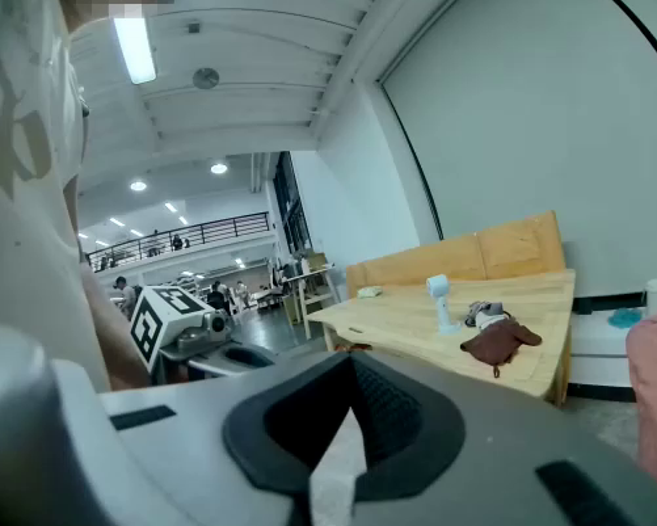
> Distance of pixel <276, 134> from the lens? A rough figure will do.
2.3 metres
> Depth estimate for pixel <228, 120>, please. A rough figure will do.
1.9 metres
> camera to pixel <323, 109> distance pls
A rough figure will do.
2.0 metres
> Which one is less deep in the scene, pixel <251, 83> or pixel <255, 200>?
pixel <251, 83>
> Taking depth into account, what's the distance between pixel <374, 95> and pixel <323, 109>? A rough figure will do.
0.8 metres
